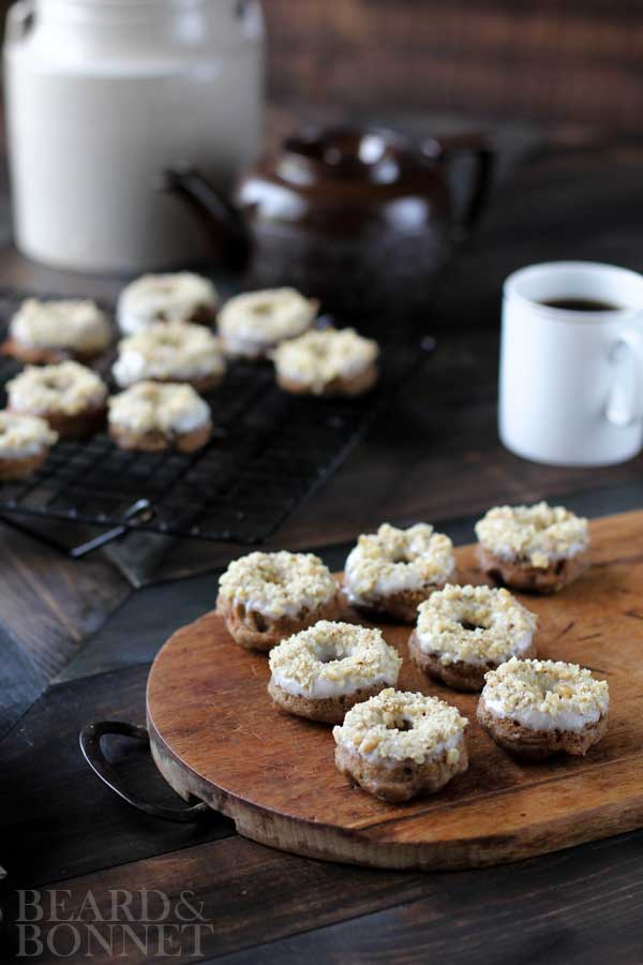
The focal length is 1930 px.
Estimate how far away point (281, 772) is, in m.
0.791
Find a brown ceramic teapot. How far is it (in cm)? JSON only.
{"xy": [344, 218], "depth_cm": 111.9}
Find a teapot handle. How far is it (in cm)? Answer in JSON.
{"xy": [478, 175], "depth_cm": 121.7}
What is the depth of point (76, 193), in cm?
121.9
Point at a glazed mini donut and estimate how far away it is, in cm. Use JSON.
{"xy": [401, 745], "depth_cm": 77.2}
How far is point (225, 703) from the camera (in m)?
0.825
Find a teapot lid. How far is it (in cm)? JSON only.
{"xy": [349, 156], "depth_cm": 114.6}
